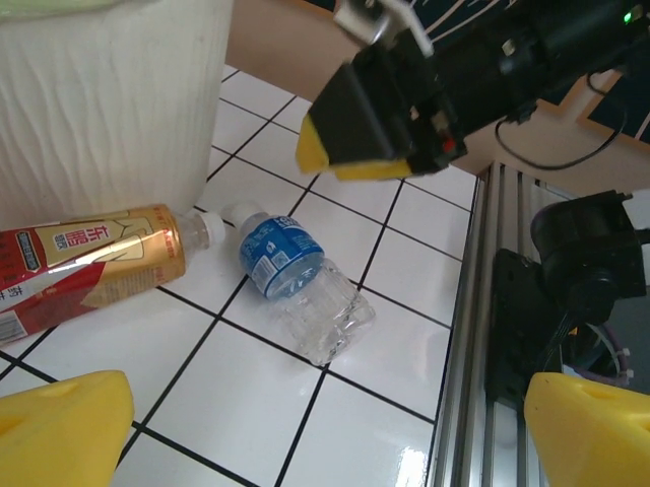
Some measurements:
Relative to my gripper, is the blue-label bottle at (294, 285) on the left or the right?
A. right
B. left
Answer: B
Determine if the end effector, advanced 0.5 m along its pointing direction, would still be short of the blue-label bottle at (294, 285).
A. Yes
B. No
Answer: B
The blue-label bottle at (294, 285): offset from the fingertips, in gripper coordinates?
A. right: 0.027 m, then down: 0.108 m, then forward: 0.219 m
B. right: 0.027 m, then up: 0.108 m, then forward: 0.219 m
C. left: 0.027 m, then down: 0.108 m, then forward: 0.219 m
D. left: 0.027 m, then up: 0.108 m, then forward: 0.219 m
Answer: C
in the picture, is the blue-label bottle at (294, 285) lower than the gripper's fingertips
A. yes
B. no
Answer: B
